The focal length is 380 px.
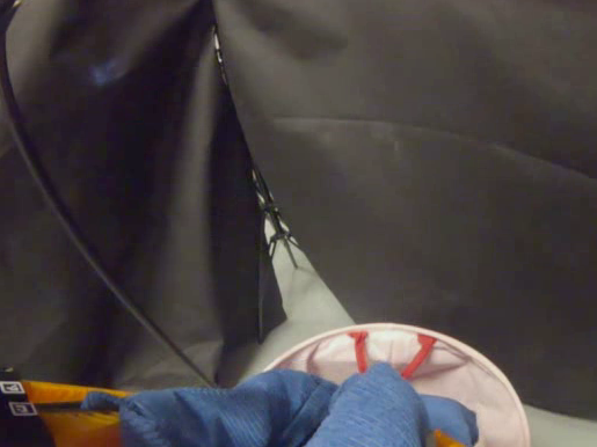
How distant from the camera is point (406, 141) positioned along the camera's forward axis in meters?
0.467

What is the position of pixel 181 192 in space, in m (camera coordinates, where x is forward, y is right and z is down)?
(0.646, -0.213, -0.068)

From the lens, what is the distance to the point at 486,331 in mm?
519

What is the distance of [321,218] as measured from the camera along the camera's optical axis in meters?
0.631

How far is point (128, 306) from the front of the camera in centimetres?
44.0

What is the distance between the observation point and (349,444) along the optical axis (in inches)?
4.04

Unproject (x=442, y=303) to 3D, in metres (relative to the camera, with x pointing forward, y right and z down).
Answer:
(0.551, 0.232, 0.147)

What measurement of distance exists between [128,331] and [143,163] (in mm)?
439

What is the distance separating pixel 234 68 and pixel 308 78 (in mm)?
177

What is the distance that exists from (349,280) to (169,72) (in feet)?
1.828

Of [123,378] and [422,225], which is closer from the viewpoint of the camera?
[422,225]

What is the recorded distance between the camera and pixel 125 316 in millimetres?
766

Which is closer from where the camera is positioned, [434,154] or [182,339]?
[434,154]

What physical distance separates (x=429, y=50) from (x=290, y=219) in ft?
1.341

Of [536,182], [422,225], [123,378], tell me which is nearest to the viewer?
[536,182]

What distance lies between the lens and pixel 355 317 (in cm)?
70.8

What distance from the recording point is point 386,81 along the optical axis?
45.2cm

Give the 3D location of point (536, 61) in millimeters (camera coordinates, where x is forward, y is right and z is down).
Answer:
(321, 243, -227)

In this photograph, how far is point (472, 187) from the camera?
0.432m

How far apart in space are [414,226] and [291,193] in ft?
0.753

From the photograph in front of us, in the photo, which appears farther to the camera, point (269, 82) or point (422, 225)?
point (269, 82)

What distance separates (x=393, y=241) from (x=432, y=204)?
0.342 feet

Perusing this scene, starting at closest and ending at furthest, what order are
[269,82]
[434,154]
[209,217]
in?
[434,154], [269,82], [209,217]
